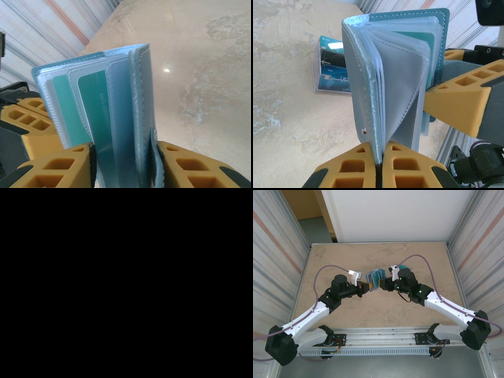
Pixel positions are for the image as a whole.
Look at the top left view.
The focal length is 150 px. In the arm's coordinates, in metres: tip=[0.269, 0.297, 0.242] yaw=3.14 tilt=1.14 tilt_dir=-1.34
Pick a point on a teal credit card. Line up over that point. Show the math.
Teal credit card: at (94, 106)
Spot straight below the gripper: (125, 148)
Offset right in the picture ≈ -0.004 m
Offset up in the picture ≈ 0.016 m
Picture right, in the arm's axes = (cos(yaw), sin(yaw)) = (cos(3.14), sin(3.14)) = (-1.000, 0.002)
Picture up, in the arm's axes = (-sin(yaw), cos(yaw)) = (-0.002, -1.000)
Move = offset right * picture right + offset up * picture up = -0.004 * (-1.000, 0.002) + 0.016 * (-0.002, -1.000) = (0.004, -0.016) m
New position = tip + move = (0.269, 0.297) + (0.004, -0.016) = (0.273, 0.281) m
Distance to move = sqrt(0.004^2 + (-0.016)^2) = 0.016 m
Already lined up (within 0.02 m)? 0.016 < 0.02, so yes
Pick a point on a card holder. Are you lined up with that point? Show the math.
Card holder: at (137, 102)
Spot straight below the gripper: (125, 148)
Offset right in the picture ≈ 0.021 m
Offset up in the picture ≈ 0.013 m
Picture right, in the arm's axes = (cos(yaw), sin(yaw)) = (cos(3.14), sin(3.14)) = (-1.000, 0.002)
Picture up, in the arm's axes = (-sin(yaw), cos(yaw)) = (-0.002, -1.000)
Move = offset right * picture right + offset up * picture up = 0.021 * (-1.000, 0.002) + 0.013 * (-0.002, -1.000) = (-0.021, -0.013) m
New position = tip + move = (0.269, 0.297) + (-0.021, -0.013) = (0.248, 0.284) m
Distance to move = sqrt((-0.021)^2 + (-0.013)^2) = 0.025 m
Lined up (within 0.02 m)? 0.025 >= 0.02, so no
